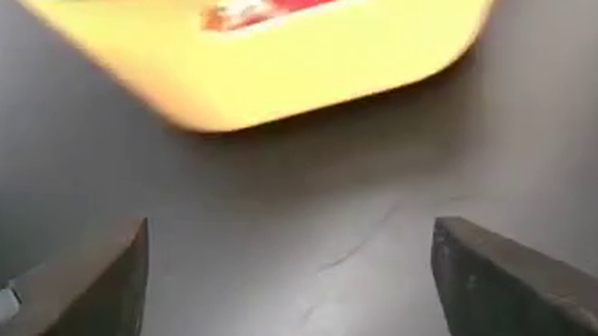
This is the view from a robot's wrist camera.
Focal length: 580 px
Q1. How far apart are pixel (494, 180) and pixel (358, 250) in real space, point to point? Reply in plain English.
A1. The vector from pixel (494, 180) to pixel (358, 250) has a length of 60 millimeters.

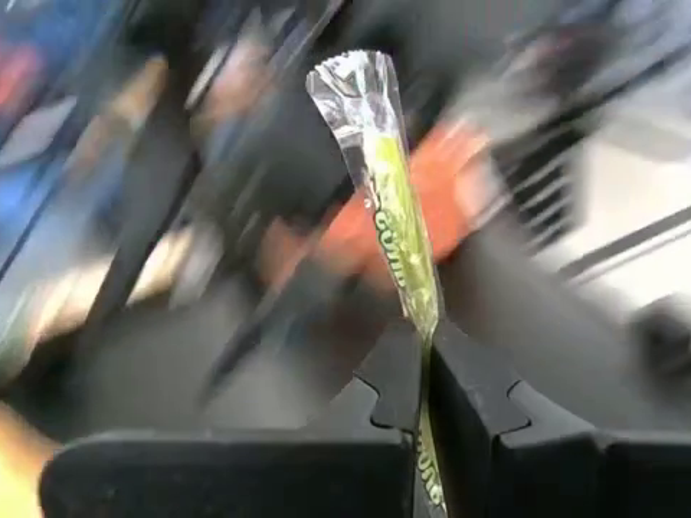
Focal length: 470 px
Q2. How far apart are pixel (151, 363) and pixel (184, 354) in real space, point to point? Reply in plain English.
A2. The vector from pixel (151, 363) to pixel (184, 354) has a length of 45 millimeters.

